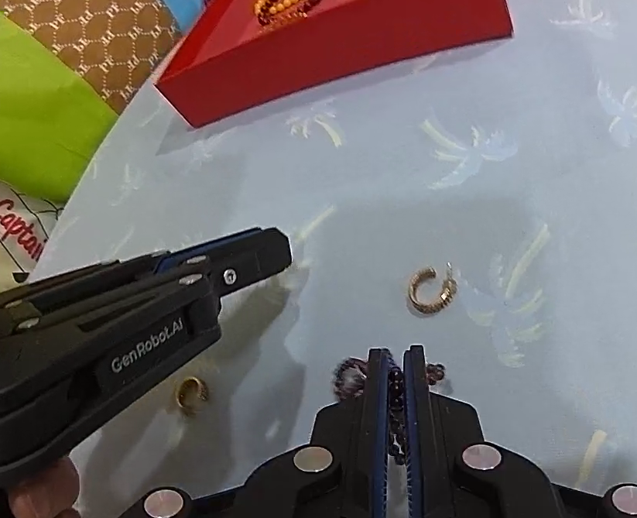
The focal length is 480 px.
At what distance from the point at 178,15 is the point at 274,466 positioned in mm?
570

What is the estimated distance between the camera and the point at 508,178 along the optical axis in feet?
0.621

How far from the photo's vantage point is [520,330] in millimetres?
156

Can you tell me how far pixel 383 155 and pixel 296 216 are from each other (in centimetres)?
5.3

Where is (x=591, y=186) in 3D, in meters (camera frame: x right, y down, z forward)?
(0.107, -0.029, 0.167)

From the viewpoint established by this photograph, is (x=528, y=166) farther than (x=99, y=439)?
No

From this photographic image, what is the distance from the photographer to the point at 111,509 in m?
0.207

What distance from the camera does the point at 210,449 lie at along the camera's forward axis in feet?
0.645

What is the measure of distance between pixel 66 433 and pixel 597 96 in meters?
0.237

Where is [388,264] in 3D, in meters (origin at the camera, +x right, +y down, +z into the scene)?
(0.029, 0.002, 0.199)

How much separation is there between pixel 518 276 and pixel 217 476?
14.8 centimetres

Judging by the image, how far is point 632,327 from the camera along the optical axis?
0.439 ft

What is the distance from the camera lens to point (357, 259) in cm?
20.8

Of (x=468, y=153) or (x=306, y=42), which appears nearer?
(x=468, y=153)

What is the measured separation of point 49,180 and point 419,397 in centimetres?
45.2

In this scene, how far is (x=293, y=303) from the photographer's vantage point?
0.214 m

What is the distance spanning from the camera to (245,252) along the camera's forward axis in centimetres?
17.7

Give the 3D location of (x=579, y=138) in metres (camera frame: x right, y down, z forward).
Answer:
(0.111, -0.053, 0.181)

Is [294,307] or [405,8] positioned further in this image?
[405,8]

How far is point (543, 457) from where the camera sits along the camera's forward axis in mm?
130

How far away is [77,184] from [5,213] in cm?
8.5

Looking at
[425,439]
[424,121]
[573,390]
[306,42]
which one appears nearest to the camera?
[425,439]

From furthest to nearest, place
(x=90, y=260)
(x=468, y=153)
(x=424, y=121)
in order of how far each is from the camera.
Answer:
(x=90, y=260)
(x=424, y=121)
(x=468, y=153)
